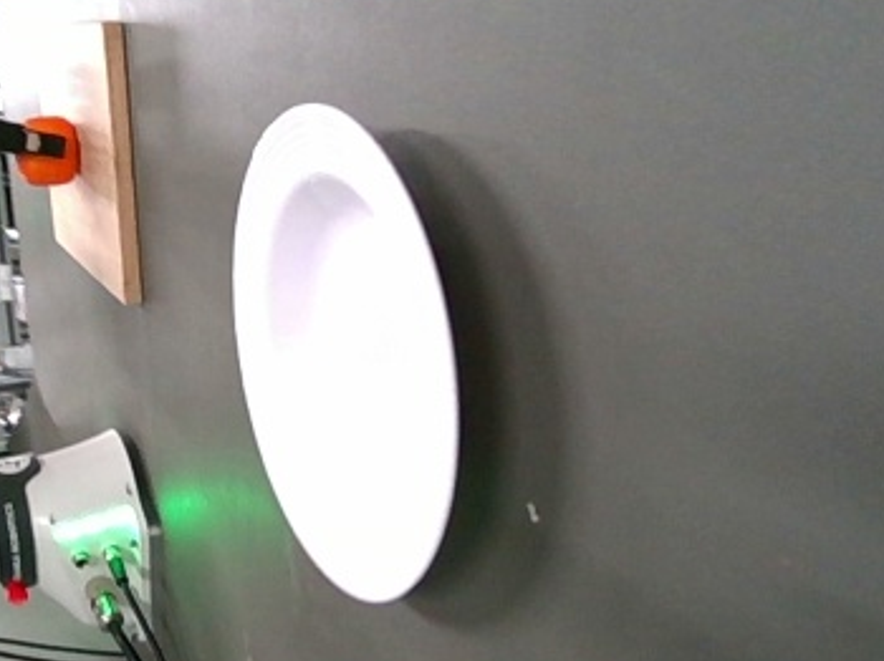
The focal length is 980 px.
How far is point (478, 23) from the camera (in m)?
0.350
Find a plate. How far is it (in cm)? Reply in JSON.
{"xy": [347, 351], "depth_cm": 46.8}
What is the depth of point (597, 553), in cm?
33.4
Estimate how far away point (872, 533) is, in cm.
23.7
